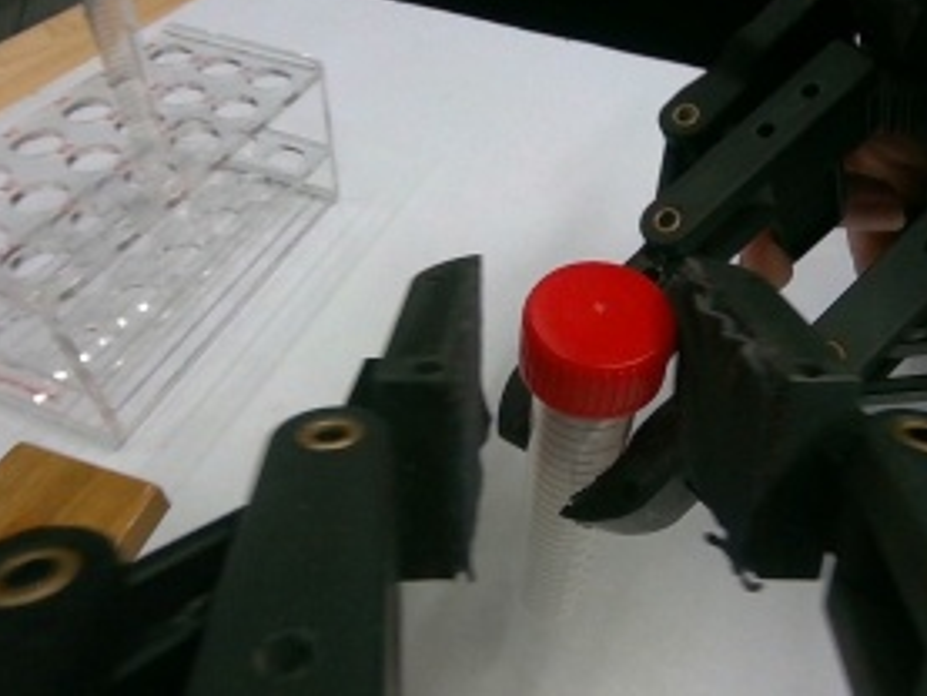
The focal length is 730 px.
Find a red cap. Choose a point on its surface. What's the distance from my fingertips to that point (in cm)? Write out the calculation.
Where the fingertips would meet: at (577, 343), depth ≈ 11.4 cm
Red cap: at (597, 322), depth ≈ 9.8 cm
Ahead = object depth − fingertip depth = 9.8 − 11.4 = -1.6 cm
Right of the fingertips ≈ 0.1 cm
Down from the fingertips ≈ -0.4 cm
Distance = √(ahead² + right² + down²) = √((-1.6)² + 0.1² + (-0.4)²) = 1.7 cm
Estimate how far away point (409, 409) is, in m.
0.074
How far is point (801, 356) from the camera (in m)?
0.072
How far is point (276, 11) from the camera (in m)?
0.490
